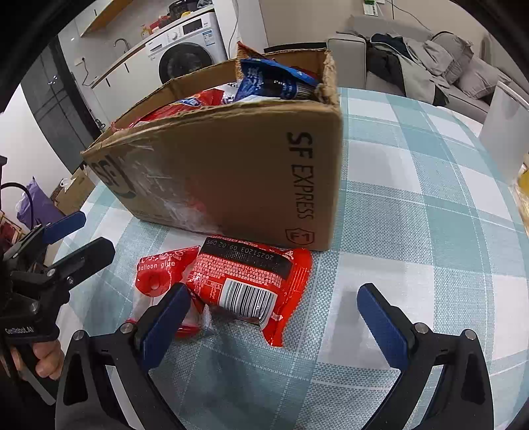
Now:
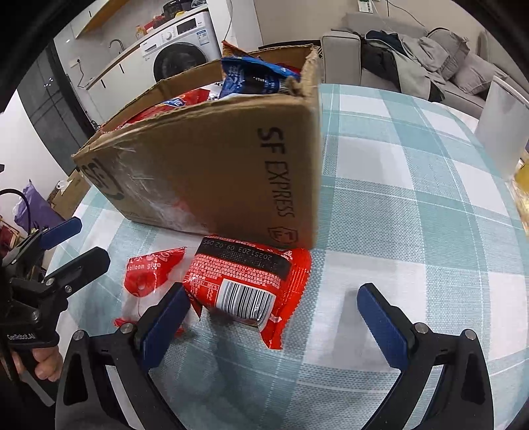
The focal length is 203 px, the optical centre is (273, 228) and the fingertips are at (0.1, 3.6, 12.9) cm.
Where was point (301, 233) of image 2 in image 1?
[318, 235]
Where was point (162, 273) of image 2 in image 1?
[176, 272]
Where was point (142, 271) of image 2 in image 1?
[155, 270]
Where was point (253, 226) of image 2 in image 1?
[270, 227]
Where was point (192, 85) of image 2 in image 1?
[204, 85]
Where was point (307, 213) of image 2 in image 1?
[326, 216]
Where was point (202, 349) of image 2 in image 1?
[213, 348]
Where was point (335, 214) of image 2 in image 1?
[347, 216]
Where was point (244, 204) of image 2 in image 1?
[264, 206]
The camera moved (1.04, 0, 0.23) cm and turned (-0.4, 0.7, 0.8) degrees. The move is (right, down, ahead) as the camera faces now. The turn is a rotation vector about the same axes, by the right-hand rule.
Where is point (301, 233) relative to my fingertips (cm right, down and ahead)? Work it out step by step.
Match in image 1: (318, 235)
Lens distortion: small
Corrected for the turn = (318, 235) rotated by (0.4, -0.7, -0.8) degrees = (315, 233)
Parallax in x = 315 - 301 = 14 px
Pixels from centre = 315 - 273 = 42 px
Depth = (focal length · move right - pixels from centre · move ahead) / parallax = (203 · 1.04 - 42 · 0.23) / 14 = (211.12 - 9.66) / 14 = 201.46 / 14 = 14.4 cm
Right of the camera = (x - centre x) · depth / focal length = (301 - 273) · 14.4 / 203 = 2.0 cm
Down from the camera = (y - centre y) · depth / focal length = (233 - 228) · 14.4 / 203 = 0.4 cm
From the fingertips = (right, down, depth) - fingertips = (2.0, 0.4, 14.4) - (0.1, 3.6, 12.9) = (1.9, -3.2, 1.5) cm
Is that point where the fingertips would close? no
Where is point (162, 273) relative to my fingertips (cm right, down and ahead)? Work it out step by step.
Match in image 1: (176, 272)
Lens distortion: too large to triangulate
Estimated depth ≈ 13.8 cm
Right of the camera ≈ -8.7 cm
Down from the camera ≈ 3.5 cm
From the fingertips = (right, down, depth) - fingertips = (-8.7, 3.5, 13.8) - (0.1, 3.6, 12.9) = (-8.8, -0.1, 0.9) cm
Is that point where the fingertips would close? no
